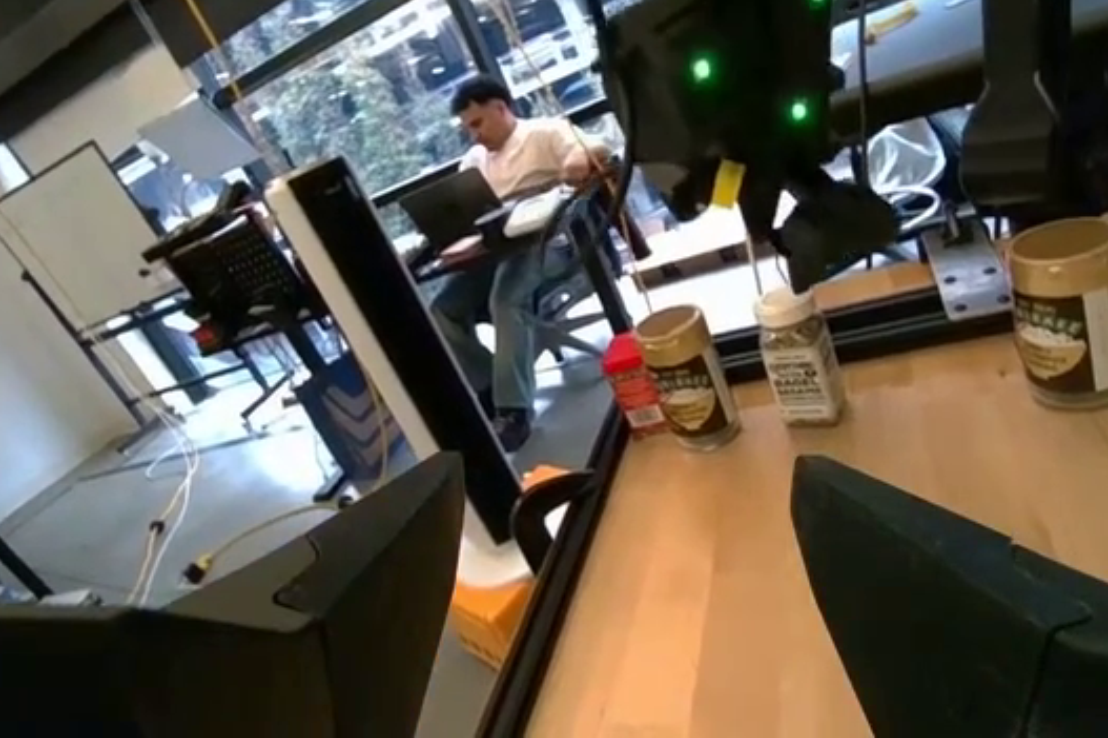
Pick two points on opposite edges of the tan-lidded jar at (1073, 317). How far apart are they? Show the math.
Actual span: about 12.0 cm
Edge pixels: (1066, 219), (1080, 408)
Span in pixels = sqrt((1080 - 1066)^2 + (408 - 219)^2) = 190 px
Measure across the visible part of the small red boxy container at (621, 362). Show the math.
Actual span: about 9.0 cm
Edge pixels: (613, 342), (653, 434)
Span in pixels = sqrt((653 - 613)^2 + (434 - 342)^2) = 100 px
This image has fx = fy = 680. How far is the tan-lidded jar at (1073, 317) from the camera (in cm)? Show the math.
Distance from the camera = focal length * actual span / span in pixels = 680 * 12.0 / 190 = 42.9 cm
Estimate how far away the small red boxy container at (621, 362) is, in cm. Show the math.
Distance from the camera = focal length * actual span / span in pixels = 680 * 9.0 / 100 = 61.2 cm
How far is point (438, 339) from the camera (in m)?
1.359
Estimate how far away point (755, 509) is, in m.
0.480
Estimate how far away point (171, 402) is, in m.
4.325
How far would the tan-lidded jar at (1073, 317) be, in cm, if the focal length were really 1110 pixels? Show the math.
Distance from the camera = focal length * actual span / span in pixels = 1110 * 12.0 / 190 = 70.1 cm
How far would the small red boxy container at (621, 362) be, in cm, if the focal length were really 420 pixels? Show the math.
Distance from the camera = focal length * actual span / span in pixels = 420 * 9.0 / 100 = 37.8 cm
